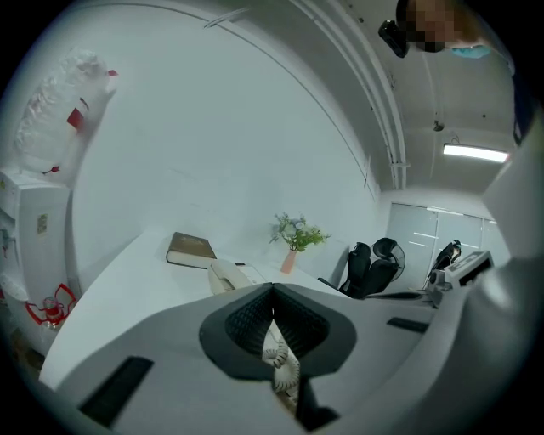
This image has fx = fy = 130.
(1) What's the range from the camera to the surface at column 257, row 144 (millimeters)?
Solution: 663mm
(2) What's the range from the camera to the surface at column 297, row 273 (millimeters)?
Solution: 742mm
(3) What's the range from the camera to the surface at column 371, row 195 (millimeters)?
Solution: 1980mm
(4) What's the range from the camera to the surface at column 275, row 232 (millimeters)?
Solution: 622mm
(5) What's the range from the camera to the surface at column 235, row 232 (millimeters)?
Solution: 669mm
(6) What's the range from the camera to the surface at column 240, row 199 (millimeters)?
Solution: 659mm
(7) How far does the surface at column 164, row 178 lie from the point of view of this shot (millimeters)?
Solution: 443mm
(8) Let me check the distance from the surface at column 240, row 199 to the surface at column 371, row 195. (in millimeters)
Solution: 2436mm
